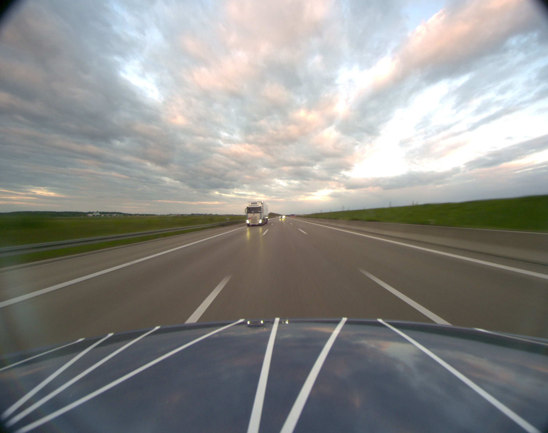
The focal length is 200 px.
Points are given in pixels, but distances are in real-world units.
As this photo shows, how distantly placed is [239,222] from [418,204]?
4394cm

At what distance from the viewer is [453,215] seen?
33703 mm

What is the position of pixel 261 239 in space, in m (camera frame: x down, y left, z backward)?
(1.62, 0.87, -13.99)

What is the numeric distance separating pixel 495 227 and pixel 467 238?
90.7 feet

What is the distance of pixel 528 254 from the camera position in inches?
218

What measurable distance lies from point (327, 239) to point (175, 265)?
8.94 metres

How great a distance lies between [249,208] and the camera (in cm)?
3126

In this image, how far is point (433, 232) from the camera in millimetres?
9028

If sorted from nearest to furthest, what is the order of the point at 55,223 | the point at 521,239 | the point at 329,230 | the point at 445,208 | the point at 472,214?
the point at 521,239 → the point at 55,223 → the point at 329,230 → the point at 472,214 → the point at 445,208

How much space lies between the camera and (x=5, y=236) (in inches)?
353

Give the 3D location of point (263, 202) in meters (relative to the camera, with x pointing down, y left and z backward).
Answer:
(-2.42, 1.84, -33.69)

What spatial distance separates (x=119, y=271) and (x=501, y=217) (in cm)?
4027

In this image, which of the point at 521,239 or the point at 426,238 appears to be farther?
the point at 426,238

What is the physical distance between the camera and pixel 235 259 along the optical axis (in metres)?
7.71

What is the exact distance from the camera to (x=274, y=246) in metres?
10.8

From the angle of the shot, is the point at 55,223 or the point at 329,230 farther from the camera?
the point at 329,230

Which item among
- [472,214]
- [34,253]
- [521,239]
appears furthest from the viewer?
[472,214]

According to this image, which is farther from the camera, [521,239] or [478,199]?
[478,199]

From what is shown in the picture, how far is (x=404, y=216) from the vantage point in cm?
4672

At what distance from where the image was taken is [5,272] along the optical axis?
21.4 feet

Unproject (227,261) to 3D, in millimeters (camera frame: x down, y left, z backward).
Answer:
(1682, 1726, -7399)

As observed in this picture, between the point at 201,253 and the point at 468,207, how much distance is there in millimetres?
43780

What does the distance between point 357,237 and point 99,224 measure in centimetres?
1752
